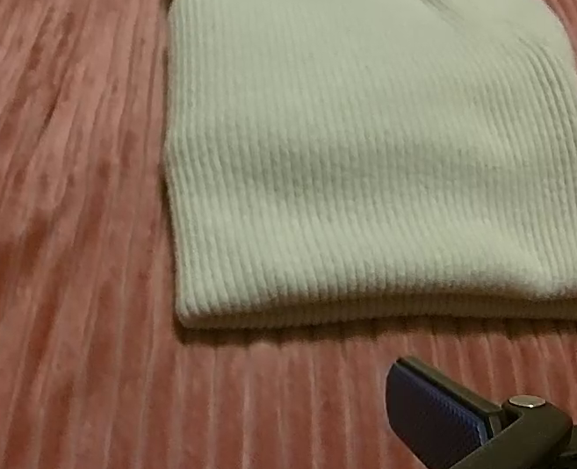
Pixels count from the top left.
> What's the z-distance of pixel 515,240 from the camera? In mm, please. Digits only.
261
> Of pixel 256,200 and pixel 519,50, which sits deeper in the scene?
pixel 519,50
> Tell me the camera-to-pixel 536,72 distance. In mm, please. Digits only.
293
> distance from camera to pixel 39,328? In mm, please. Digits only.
238
